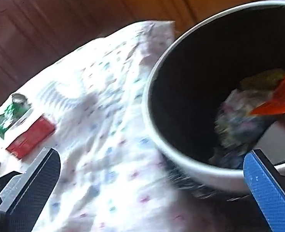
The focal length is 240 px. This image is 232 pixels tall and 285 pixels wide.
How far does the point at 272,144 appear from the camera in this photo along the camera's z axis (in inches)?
8.31

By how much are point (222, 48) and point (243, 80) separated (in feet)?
0.160

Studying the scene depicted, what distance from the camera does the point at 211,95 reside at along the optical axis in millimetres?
265

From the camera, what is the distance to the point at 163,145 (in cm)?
16.8

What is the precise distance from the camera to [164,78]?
9.06 inches

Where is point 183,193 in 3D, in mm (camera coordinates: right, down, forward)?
(31, 60, 175)

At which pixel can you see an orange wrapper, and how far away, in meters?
(283,100), 0.216 meters

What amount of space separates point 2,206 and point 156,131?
12.8cm

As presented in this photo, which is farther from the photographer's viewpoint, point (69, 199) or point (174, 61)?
point (174, 61)

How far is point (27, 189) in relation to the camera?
8.3 centimetres

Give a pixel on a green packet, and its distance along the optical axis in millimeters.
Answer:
(10, 116), 363 millimeters

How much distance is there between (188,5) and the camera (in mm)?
764

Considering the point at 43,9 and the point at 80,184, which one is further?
the point at 43,9

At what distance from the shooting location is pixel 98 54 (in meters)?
0.373

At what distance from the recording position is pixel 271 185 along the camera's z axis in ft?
0.265

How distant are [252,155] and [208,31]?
180 millimetres

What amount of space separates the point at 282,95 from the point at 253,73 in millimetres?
56

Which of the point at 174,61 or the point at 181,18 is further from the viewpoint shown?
the point at 181,18

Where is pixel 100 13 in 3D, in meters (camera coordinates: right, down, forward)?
(-0.263, -0.621, 1.338)
